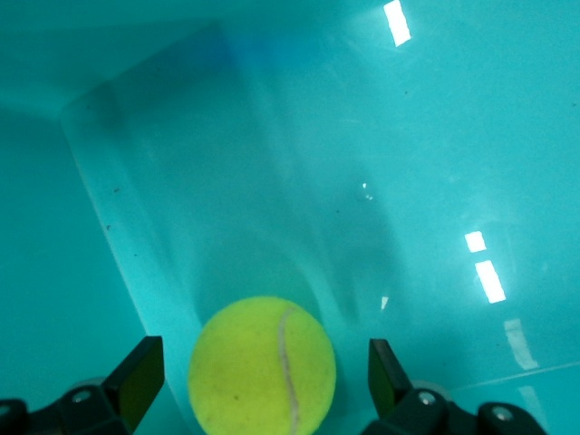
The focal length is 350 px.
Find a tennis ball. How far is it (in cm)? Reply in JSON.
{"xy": [263, 367], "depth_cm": 13.8}
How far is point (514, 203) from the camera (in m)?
0.156
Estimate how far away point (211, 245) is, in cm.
19.2
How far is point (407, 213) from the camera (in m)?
0.167
